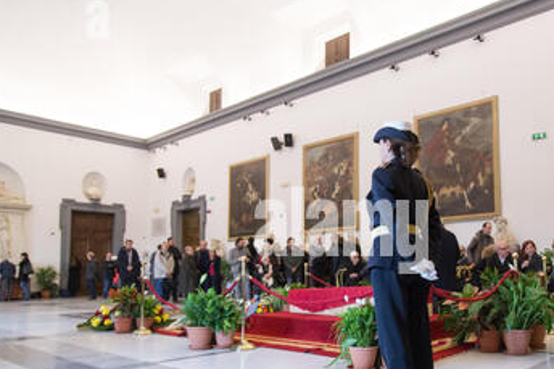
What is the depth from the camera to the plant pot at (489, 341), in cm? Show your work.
Opposite edges: (477, 341), (501, 341)
Physical span across the view ≈ 25.5 cm
Span in the image = 501 - 477 = 24 px
Focal length ≈ 460 px
Distance from the camera = focal length · physical span / span in the image = 460 · 25.5 / 24 = 488.8 cm
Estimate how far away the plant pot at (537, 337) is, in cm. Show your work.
Opposite edges: (539, 324), (537, 350)
Physical span across the view ≈ 27.7 cm
Span in the image = √((539 - 537)² + (350 - 324)²) = 26 px
Distance from the camera = focal length · physical span / span in the image = 460 · 27.7 / 26 = 490.1 cm
